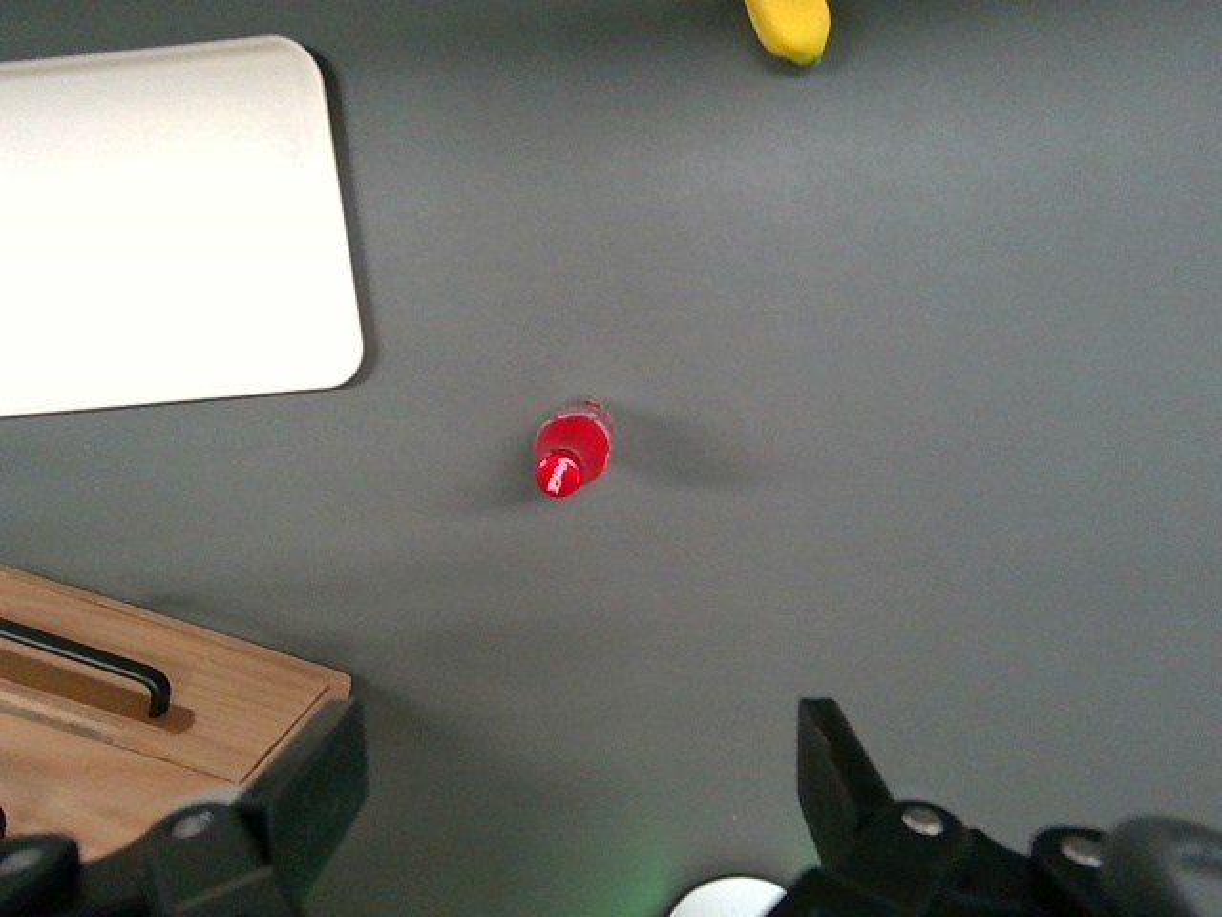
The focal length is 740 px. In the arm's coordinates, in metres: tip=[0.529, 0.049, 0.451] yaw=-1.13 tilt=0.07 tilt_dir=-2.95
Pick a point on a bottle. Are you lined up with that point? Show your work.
Bottle: pixel (575, 438)
Where the gripper would land: (619, 415)
Gap right in the image ≈ -0.028 m
Gap up in the image ≈ -0.001 m
Image right, in the arm's axes = (cos(yaw), sin(yaw)) = (cos(-1.13), sin(-1.13)) = (0.427, -0.904)
Image up, in the arm's axes = (-sin(yaw), cos(yaw)) = (0.904, 0.427)
Move = gap right × image right + gap up × image up = -0.028 × (0.427, -0.904) + (-0.001) × (0.904, 0.427) = (-0.013, 0.025) m
New position = tip + move = (0.529, 0.049) + (-0.013, 0.025) = (0.516, 0.074) m
Length of the move = √((-0.013)² + 0.025²) = 0.028 m
Lined up (within 0.02 m)? 0.028 ≥ 0.02, so no
